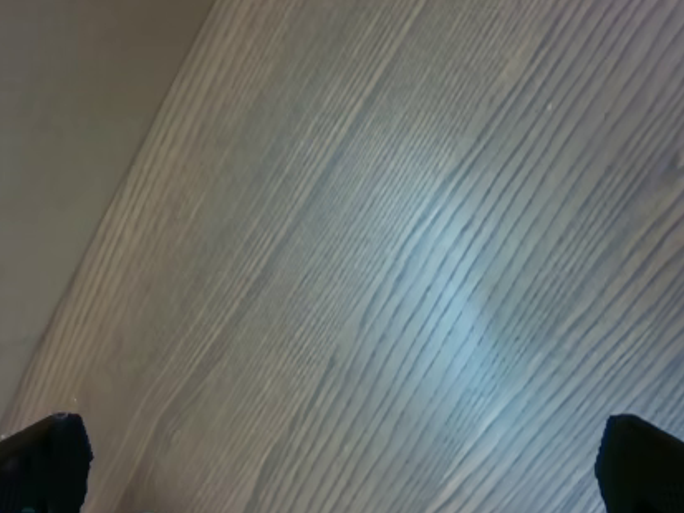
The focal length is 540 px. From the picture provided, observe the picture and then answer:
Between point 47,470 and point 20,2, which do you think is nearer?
point 47,470

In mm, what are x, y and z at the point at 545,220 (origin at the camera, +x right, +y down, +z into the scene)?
(140, -25, 371)

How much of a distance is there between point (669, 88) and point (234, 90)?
1.058 feet

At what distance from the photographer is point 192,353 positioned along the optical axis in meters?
0.468

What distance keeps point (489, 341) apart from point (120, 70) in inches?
13.89

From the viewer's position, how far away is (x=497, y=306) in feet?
1.255

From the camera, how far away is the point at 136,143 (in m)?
0.480

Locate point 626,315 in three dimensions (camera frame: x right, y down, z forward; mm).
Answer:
(187, 39, 355)

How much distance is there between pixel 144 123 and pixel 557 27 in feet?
1.130

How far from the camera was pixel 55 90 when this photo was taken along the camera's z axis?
385mm

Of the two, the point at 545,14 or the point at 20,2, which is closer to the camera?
the point at 20,2

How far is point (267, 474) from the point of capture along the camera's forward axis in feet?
1.462

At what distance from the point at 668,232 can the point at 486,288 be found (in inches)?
4.74

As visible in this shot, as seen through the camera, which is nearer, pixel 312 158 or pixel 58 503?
pixel 58 503

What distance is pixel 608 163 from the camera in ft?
1.172

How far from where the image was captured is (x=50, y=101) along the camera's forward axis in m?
0.388

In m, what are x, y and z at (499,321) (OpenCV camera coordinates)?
(0.111, 0.046, 0.382)

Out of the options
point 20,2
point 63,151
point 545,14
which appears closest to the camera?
point 20,2

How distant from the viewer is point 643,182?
0.351 metres

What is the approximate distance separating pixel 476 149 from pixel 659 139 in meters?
0.116

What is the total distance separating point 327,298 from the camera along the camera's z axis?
0.425 m

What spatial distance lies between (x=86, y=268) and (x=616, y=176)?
45.6cm

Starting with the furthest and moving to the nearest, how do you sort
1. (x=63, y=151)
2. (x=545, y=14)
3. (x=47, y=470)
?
(x=63, y=151), (x=545, y=14), (x=47, y=470)
